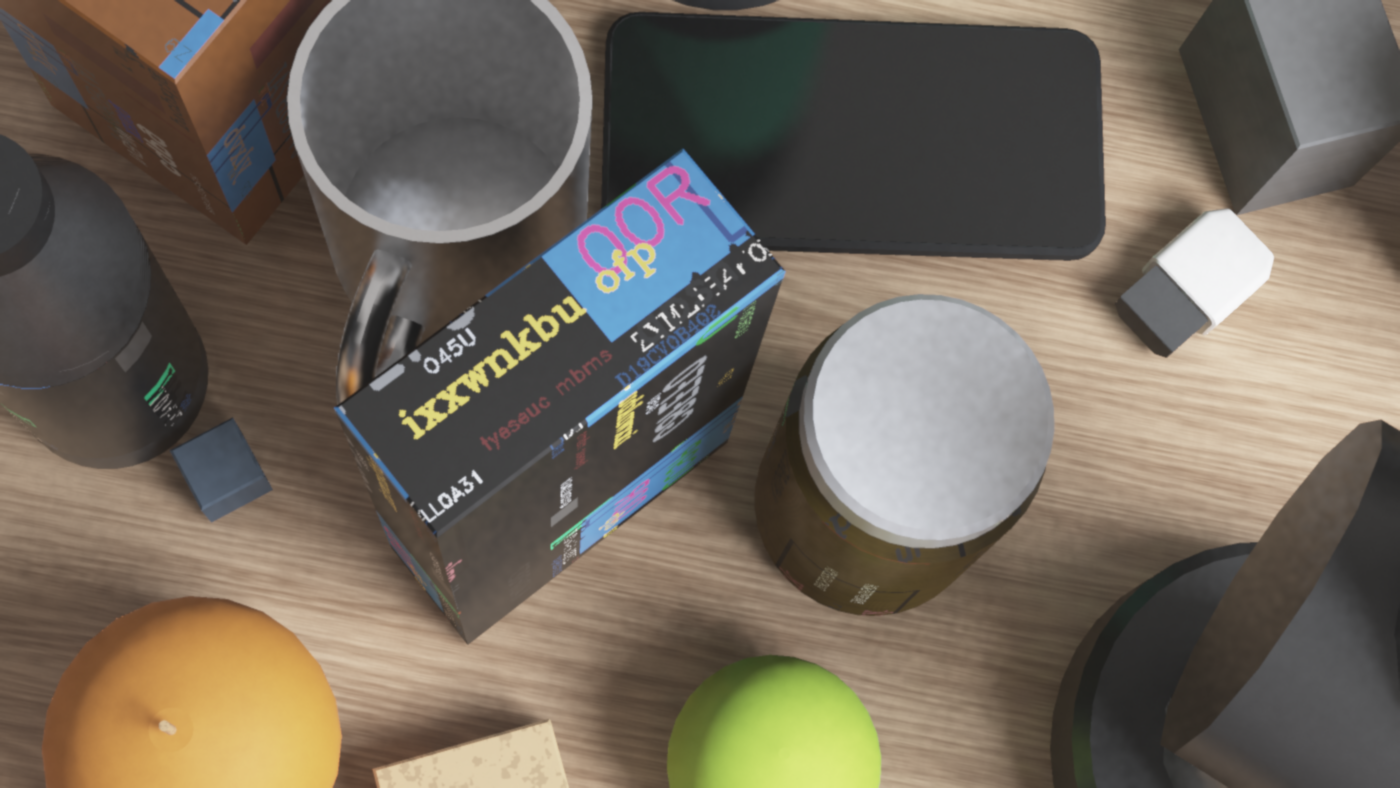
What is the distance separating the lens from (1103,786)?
590 mm

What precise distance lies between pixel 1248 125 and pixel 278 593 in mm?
307

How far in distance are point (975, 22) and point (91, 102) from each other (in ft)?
0.858

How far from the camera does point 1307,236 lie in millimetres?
669

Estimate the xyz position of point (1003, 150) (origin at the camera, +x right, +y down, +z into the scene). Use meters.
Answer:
(0.090, -0.072, 0.660)

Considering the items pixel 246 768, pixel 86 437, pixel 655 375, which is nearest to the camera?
pixel 655 375

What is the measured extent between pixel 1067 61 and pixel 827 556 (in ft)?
0.622

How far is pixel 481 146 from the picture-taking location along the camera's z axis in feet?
2.148

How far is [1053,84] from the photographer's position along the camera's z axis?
26.23 inches

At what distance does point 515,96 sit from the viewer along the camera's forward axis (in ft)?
2.063

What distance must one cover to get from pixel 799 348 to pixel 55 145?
225 mm

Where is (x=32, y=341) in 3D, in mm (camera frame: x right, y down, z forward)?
(-154, -12, 515)

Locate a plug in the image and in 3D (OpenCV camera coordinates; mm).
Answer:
[1195,281], at (143, -33, 646)

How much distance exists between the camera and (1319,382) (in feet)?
2.158

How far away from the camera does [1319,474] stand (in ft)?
1.658

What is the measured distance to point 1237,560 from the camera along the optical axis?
607 mm

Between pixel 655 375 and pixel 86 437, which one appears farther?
pixel 86 437

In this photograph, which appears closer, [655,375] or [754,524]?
[655,375]

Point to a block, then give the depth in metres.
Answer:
(221, 470), 0.611 metres
